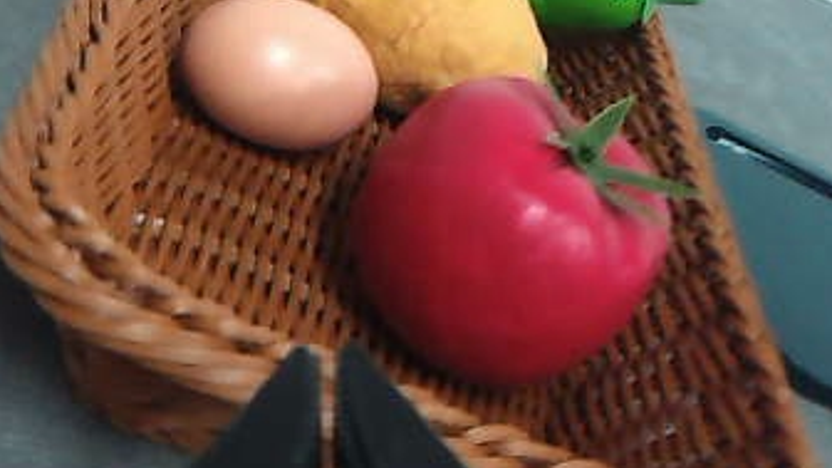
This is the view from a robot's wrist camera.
**Question:** If someone who confuses left with right were asked to point at the object on the left here, which would they point at, the glossy red tomato near x=501, y=226 or the egg near x=278, y=70?
(A) the glossy red tomato (B) the egg
**Answer:** A

**Question:** If you scanned the image starting at its left edge, which would you reach last, the glossy red tomato near x=501, y=226 or the egg near x=278, y=70?
(A) the glossy red tomato (B) the egg
**Answer:** A

**Question:** If the picture loses rows of pixels from its top, does the egg near x=278, y=70 outlast the glossy red tomato near x=501, y=226?
(A) no (B) yes
**Answer:** A

